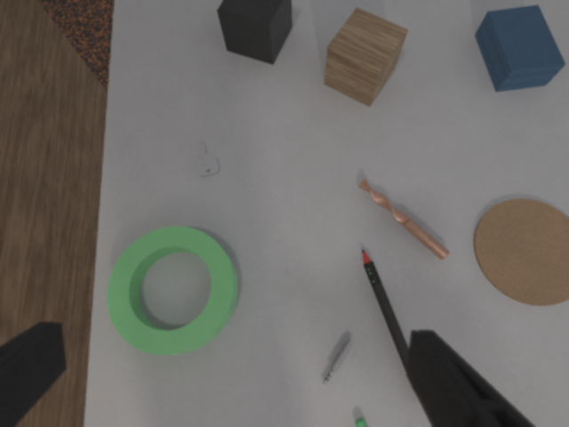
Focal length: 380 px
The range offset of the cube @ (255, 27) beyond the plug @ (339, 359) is 7.1 centimeters.
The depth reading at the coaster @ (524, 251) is 36.3 centimeters.
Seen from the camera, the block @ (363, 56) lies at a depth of 37.9 centimeters.
